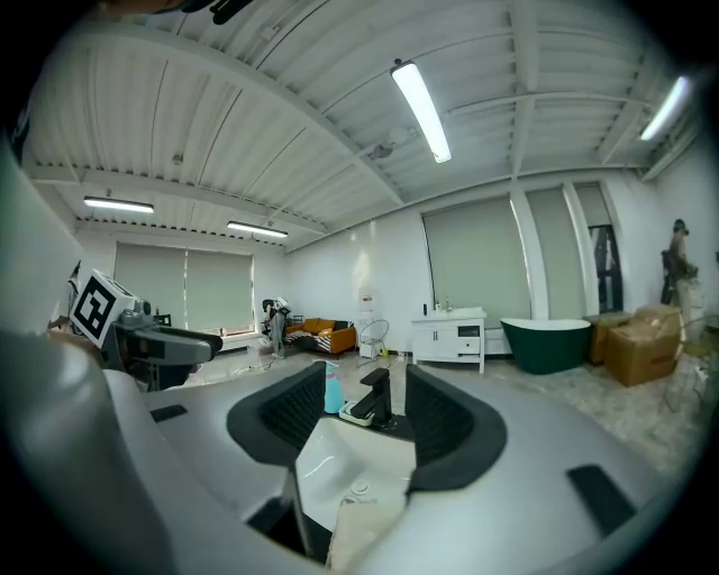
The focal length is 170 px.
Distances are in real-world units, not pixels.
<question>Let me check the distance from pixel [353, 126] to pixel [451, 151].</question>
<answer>4.2 ft</answer>
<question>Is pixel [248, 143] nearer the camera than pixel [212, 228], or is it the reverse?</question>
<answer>Pixel [248, 143]</answer>
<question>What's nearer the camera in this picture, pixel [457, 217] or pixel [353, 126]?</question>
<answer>Pixel [353, 126]</answer>
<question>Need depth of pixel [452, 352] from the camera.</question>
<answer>6.6 ft</answer>
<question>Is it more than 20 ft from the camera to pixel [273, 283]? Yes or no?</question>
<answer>No</answer>
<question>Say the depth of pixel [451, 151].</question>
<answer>5.6 ft</answer>
